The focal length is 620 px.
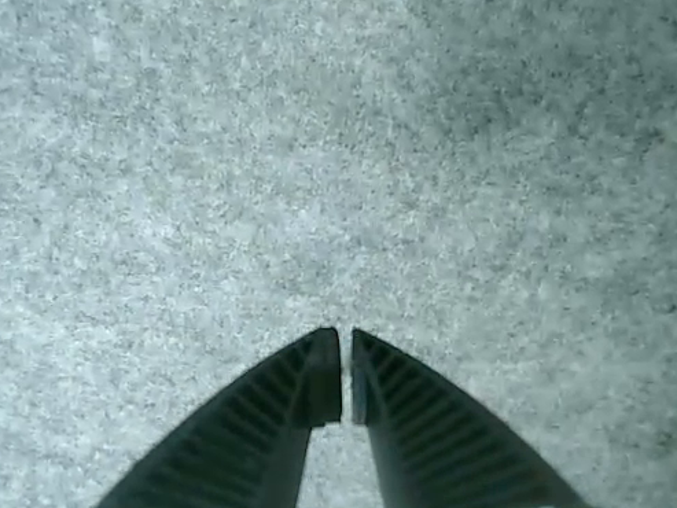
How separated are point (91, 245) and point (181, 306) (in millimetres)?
36

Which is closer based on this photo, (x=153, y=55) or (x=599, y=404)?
(x=153, y=55)

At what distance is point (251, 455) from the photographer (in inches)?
3.80

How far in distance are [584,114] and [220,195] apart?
0.371 feet

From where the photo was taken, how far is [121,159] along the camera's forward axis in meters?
0.19

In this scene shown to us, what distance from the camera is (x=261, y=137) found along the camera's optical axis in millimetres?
187

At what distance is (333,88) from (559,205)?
0.266 feet

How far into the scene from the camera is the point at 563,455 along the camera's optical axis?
25.9 cm

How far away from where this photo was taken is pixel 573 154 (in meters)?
0.19

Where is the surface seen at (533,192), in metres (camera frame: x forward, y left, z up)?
(0.195, -0.062, 0.019)

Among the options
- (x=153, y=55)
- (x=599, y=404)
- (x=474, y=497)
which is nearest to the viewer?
(x=474, y=497)

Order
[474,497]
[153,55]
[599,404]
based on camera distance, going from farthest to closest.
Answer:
[599,404]
[153,55]
[474,497]

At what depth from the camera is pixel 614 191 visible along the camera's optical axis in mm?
194

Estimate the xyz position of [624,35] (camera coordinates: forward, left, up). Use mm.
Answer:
(170, -80, 61)

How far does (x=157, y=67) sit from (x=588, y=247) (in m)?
0.15

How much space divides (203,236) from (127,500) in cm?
12.4

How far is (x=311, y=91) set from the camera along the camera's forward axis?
17.9 centimetres

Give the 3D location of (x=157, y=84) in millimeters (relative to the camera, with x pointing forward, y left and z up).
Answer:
(179, 51, 48)

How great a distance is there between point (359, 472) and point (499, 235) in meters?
0.12

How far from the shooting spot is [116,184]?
0.20 meters

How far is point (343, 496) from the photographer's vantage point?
26.3cm

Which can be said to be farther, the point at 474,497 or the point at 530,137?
the point at 530,137

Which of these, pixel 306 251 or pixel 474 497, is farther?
pixel 306 251
